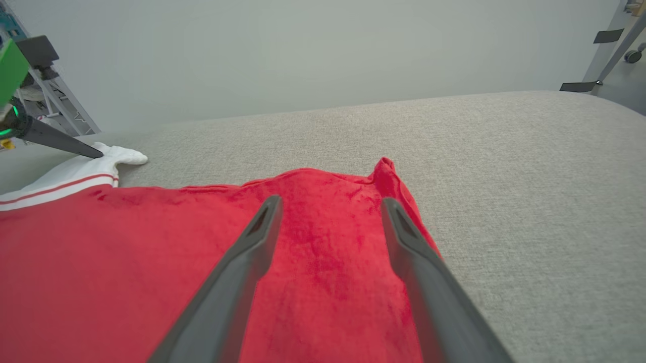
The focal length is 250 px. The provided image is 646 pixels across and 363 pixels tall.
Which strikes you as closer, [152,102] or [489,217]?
[489,217]

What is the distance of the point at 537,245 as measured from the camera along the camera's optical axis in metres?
0.139

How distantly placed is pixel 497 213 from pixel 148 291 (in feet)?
0.719

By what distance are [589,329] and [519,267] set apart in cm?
3.7

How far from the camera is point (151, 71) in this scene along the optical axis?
0.509 meters

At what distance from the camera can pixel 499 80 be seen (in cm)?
42.7

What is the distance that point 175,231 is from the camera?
0.172 meters

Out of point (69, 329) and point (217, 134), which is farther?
point (217, 134)

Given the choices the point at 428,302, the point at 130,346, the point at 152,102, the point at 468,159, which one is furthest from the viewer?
the point at 152,102

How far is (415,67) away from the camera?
433mm

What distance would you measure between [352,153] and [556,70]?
44.3cm

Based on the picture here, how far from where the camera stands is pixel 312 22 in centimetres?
40.8

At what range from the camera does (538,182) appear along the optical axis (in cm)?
17.5

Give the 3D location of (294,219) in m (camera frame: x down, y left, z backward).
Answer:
(0.024, 0.017, -0.159)

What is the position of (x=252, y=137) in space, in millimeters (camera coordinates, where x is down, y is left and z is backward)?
(-46, 74, -265)

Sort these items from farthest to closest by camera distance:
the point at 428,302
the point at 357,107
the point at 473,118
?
1. the point at 357,107
2. the point at 473,118
3. the point at 428,302

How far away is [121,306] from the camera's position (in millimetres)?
136

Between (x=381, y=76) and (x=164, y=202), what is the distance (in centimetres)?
40.5

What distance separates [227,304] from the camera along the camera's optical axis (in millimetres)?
63

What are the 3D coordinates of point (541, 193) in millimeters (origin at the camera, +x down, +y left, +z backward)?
(8, -152, -167)

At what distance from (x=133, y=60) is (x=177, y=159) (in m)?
0.413

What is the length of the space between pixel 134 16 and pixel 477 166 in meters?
0.603

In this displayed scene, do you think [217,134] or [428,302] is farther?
[217,134]
